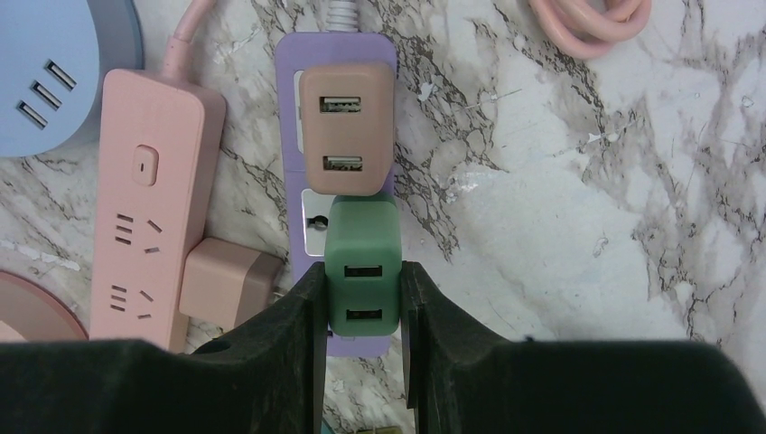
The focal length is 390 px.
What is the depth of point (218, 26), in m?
0.177
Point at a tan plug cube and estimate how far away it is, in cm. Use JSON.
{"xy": [346, 131], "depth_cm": 11.8}
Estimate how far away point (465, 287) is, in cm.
22.7
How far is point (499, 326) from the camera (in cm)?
23.7
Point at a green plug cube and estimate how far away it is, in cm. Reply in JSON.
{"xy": [361, 258], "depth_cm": 12.7}
